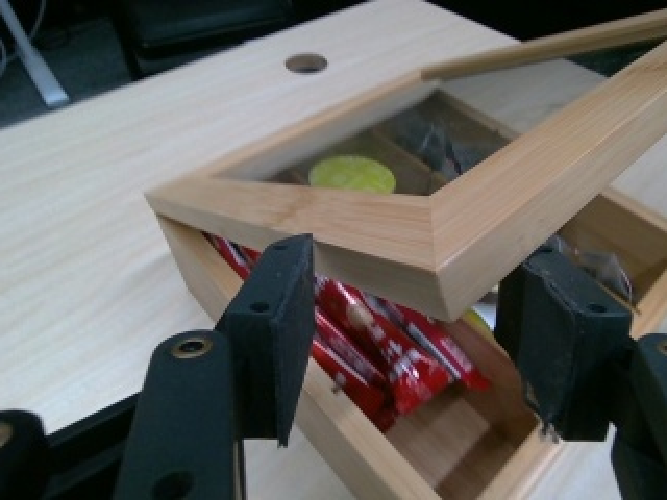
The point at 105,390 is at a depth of 10.9 in.
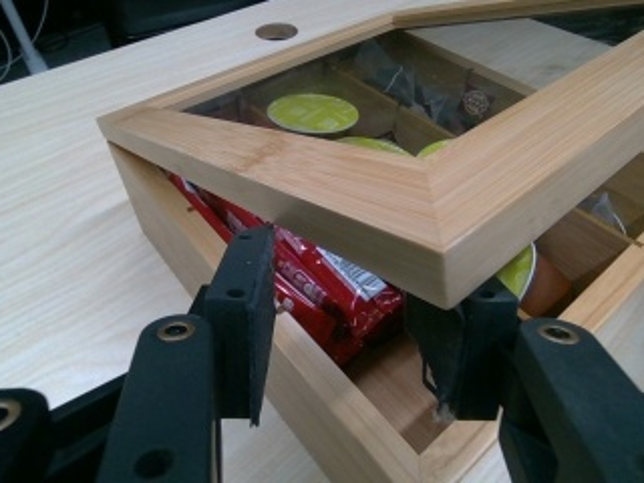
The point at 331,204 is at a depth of 3.4 in.
